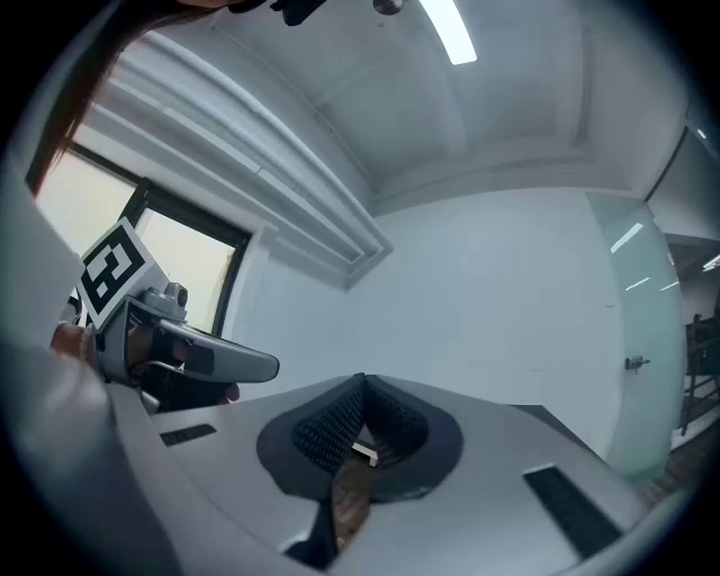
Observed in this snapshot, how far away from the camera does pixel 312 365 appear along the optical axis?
57.52 inches

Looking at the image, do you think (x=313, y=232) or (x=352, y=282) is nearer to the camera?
(x=313, y=232)

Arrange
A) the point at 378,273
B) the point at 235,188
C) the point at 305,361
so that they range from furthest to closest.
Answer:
the point at 378,273
the point at 305,361
the point at 235,188

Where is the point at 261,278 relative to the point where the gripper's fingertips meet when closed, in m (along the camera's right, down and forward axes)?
(-0.727, -0.131, 1.022)

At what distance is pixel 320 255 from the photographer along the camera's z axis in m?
1.66

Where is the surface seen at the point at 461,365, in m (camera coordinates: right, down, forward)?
(0.744, 0.570, 1.113)

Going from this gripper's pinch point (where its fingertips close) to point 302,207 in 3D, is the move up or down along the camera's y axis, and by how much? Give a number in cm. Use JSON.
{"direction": "up", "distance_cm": 71.4}

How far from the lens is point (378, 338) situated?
1548 mm

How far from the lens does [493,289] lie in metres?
1.14

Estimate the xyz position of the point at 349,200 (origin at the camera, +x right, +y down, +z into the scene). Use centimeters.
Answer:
(-10.1, -66.8, 119.7)

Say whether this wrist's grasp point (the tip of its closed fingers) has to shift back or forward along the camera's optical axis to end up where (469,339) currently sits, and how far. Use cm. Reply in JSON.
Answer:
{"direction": "forward", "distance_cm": 103.3}

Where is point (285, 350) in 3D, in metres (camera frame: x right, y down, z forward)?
(-0.624, 0.493, 1.259)

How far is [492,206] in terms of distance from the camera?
4.259ft

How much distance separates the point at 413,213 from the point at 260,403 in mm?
2025

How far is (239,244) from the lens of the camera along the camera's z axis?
3.982 feet

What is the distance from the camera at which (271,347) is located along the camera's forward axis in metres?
1.17

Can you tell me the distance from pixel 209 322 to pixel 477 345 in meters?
2.04

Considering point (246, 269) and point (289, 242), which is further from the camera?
point (289, 242)

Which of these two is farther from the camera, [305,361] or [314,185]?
[305,361]

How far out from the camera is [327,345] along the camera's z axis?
5.395ft

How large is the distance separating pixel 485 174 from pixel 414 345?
83.70 inches

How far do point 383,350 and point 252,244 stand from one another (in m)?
1.41

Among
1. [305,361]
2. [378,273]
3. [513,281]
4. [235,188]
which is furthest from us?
[378,273]

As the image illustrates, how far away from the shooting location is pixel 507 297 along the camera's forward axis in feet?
3.49

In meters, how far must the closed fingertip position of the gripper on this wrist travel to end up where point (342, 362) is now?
1.73

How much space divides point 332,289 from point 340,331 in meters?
0.46

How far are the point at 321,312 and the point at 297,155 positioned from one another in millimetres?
1301
